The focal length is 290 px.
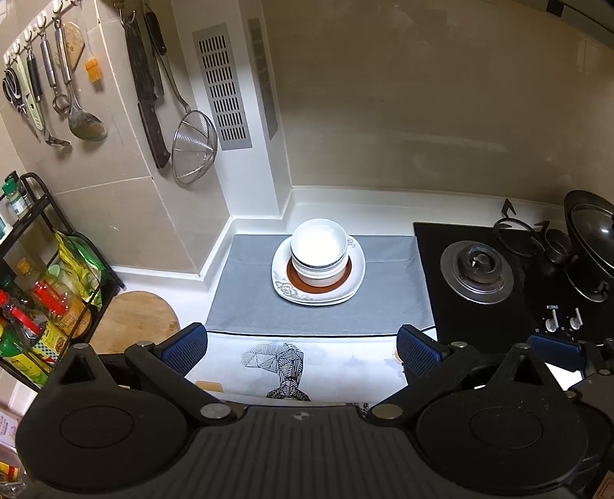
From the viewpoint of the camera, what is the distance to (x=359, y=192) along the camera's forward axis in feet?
2.83

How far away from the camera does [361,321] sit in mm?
598

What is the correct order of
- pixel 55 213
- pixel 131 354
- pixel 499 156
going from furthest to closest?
pixel 499 156
pixel 55 213
pixel 131 354

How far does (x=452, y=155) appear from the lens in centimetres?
73.2

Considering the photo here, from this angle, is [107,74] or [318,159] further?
[318,159]

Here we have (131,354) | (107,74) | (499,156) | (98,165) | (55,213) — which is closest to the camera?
(131,354)

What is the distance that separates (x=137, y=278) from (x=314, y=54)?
0.75 metres

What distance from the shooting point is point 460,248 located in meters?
0.71

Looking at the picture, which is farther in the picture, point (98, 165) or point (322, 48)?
point (322, 48)

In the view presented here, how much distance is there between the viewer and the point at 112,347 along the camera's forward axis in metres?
0.58

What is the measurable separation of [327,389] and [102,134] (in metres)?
0.63

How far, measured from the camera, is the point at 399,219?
826 millimetres

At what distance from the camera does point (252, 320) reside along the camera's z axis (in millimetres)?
624

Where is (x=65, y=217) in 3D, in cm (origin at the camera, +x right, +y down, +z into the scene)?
(-64.7, -9.3, 58.6)

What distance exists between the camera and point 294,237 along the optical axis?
635 millimetres

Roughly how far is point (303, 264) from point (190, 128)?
0.37m

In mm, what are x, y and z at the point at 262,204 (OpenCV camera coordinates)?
(-119, -123, 783)

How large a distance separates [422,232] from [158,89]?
28.61 inches

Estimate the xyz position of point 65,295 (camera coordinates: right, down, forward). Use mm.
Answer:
(-601, 109, 541)

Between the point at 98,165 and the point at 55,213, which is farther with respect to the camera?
the point at 55,213

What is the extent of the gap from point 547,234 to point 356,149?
0.63 meters

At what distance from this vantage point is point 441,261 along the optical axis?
2.266 feet

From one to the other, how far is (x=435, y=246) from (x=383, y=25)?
0.58 metres
